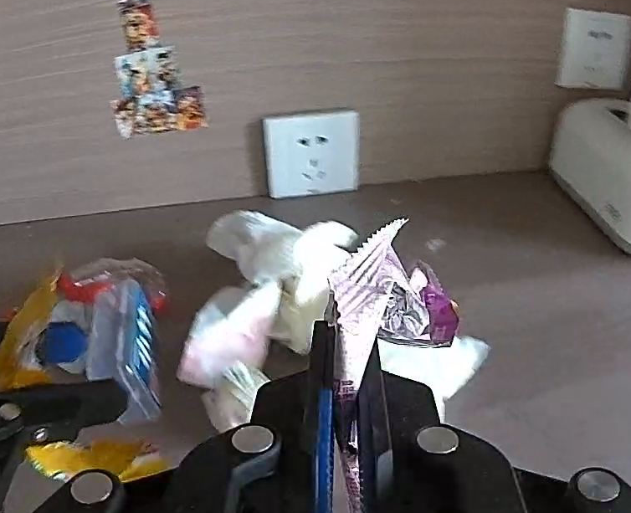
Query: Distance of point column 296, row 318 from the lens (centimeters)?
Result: Around 32.4 cm.
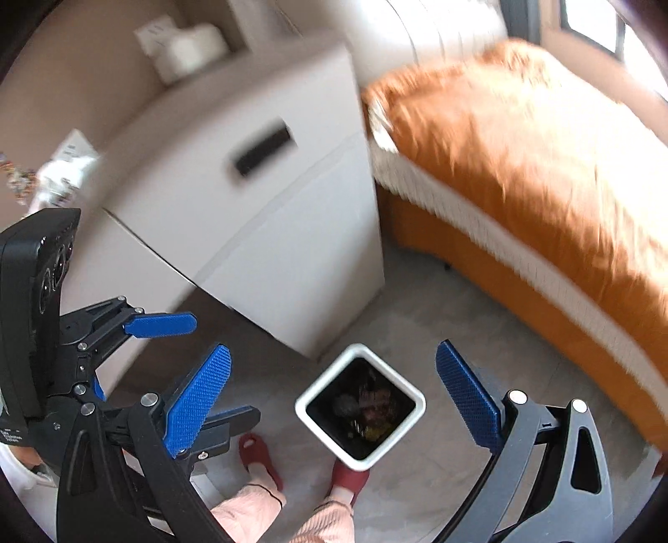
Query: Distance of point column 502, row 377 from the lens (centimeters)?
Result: Around 63.9 cm.
